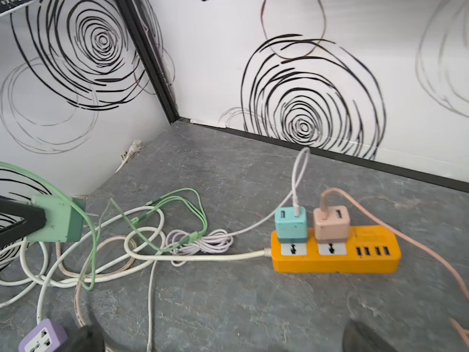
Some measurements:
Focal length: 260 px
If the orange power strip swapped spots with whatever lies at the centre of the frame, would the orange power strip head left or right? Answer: left
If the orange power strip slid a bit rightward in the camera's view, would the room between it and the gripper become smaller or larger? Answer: larger
